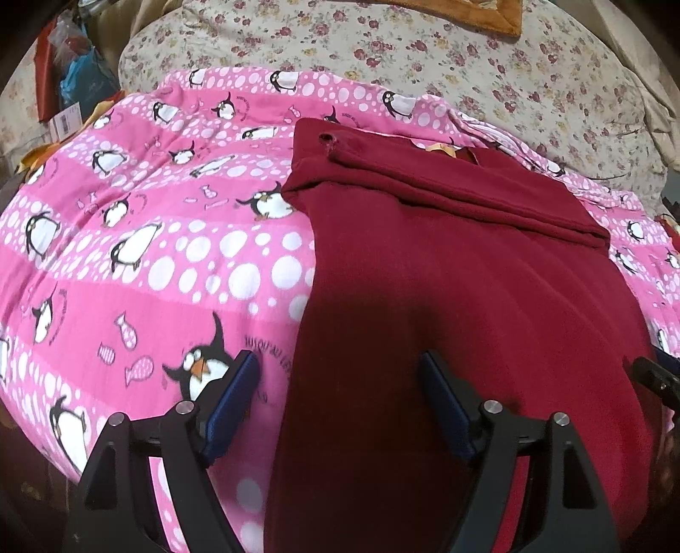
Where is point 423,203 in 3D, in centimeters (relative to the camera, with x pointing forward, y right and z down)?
(18.6, 6.4, -6.2)

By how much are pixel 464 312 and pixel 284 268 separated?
10.2 centimetres

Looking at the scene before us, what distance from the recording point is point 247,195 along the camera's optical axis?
200 millimetres

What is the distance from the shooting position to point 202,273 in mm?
139

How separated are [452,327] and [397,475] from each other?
0.076 metres

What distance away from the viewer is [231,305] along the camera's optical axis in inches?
5.05

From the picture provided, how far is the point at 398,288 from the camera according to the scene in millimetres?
131

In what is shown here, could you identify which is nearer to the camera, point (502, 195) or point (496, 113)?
point (502, 195)

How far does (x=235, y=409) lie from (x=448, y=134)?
43.7cm

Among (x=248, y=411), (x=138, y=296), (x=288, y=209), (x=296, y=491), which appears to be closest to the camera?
(x=296, y=491)

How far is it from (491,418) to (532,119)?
21.18 inches

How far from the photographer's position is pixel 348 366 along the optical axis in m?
0.107

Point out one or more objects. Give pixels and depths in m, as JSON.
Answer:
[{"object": "pink penguin blanket", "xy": [128, 238], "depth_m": 0.161}]

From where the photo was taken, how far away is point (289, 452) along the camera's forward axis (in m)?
0.088

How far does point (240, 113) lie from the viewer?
13.74 inches

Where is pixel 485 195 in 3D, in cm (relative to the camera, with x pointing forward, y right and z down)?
(19.4, 12.7, -7.9)

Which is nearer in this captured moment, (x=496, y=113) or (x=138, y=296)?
(x=138, y=296)

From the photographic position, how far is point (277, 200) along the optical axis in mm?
196
